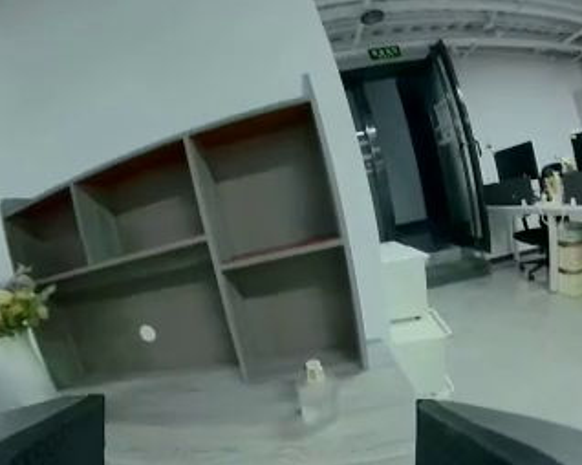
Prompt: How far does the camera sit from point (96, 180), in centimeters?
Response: The distance from the camera to point (96, 180) is 56.6 centimeters.

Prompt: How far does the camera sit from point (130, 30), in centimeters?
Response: The distance from the camera to point (130, 30) is 62.5 centimeters.

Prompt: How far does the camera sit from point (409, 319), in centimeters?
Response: The distance from the camera to point (409, 319) is 106.3 centimeters.

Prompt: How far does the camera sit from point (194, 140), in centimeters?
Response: The distance from the camera to point (194, 140) is 53.3 centimeters.

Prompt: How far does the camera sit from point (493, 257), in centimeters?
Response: The distance from the camera to point (493, 257) is 310.2 centimeters.

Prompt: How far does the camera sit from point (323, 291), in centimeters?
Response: The distance from the camera to point (323, 291) is 64.6 centimeters.

